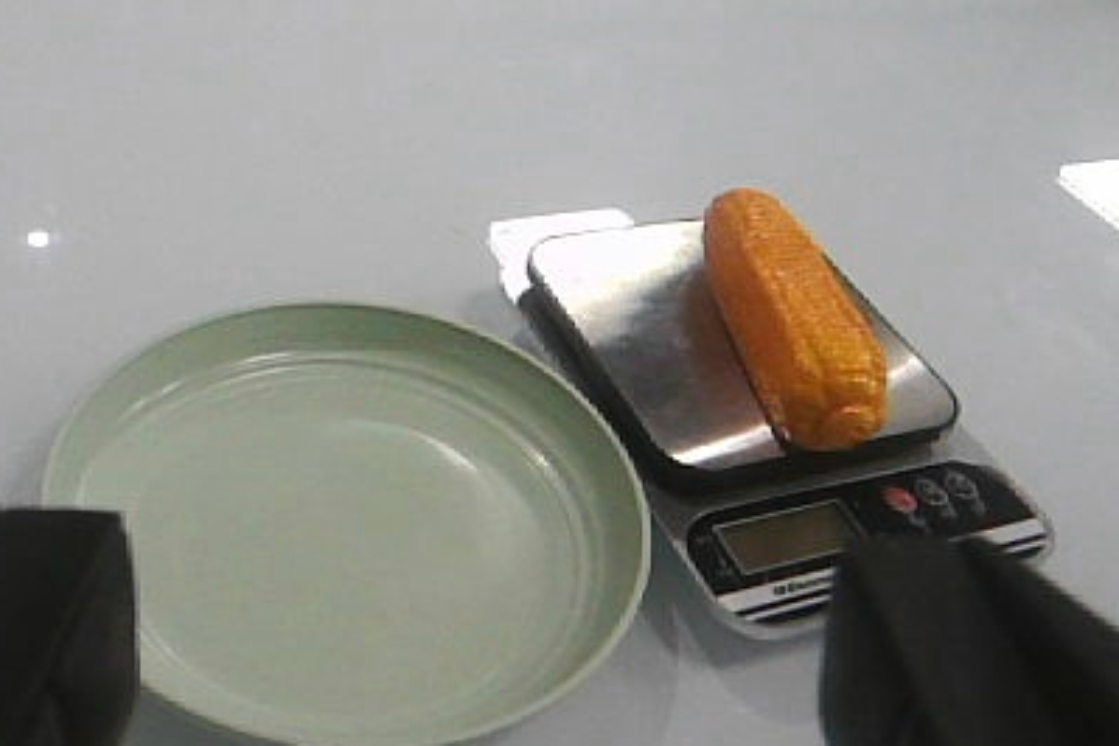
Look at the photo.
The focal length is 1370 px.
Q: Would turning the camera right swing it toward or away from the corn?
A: toward
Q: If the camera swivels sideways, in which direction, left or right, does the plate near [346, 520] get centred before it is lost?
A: left
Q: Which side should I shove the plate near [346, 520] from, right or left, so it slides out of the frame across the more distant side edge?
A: left
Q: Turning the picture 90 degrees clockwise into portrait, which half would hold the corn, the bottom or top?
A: bottom
